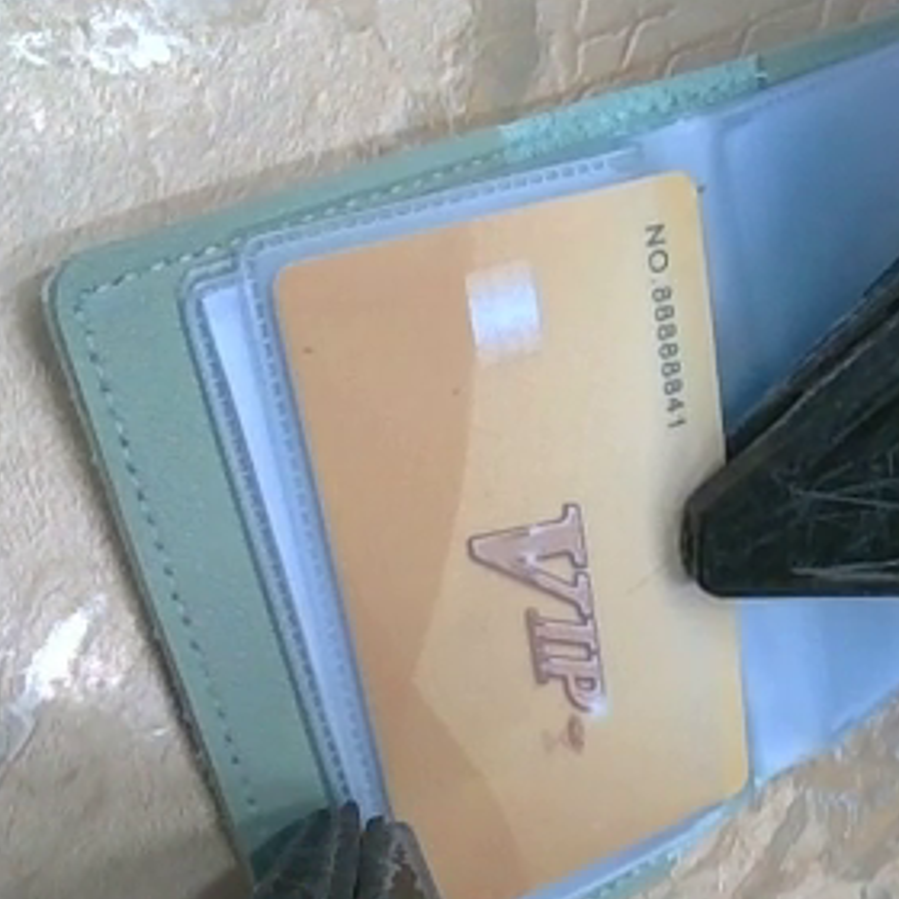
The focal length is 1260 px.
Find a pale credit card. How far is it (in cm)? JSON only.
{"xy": [505, 370], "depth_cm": 14.7}
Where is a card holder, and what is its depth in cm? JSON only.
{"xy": [826, 152], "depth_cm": 17.5}
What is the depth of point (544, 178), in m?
0.149
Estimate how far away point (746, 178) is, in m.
0.167
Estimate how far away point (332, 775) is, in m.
0.148
